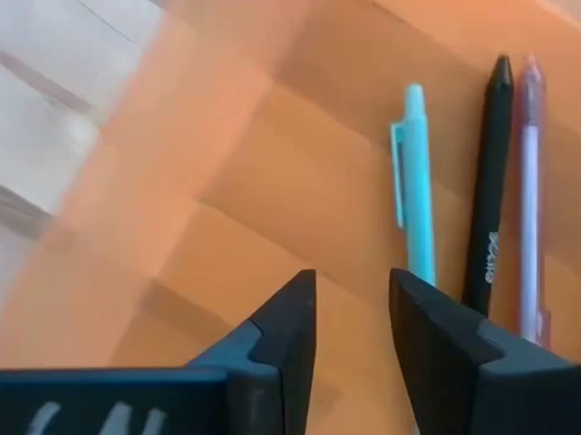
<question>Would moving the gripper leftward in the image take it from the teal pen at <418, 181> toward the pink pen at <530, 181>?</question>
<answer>no</answer>
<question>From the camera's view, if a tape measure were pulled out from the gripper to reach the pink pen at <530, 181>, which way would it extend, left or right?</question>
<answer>right</answer>
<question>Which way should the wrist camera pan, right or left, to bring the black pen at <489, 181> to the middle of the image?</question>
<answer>right</answer>
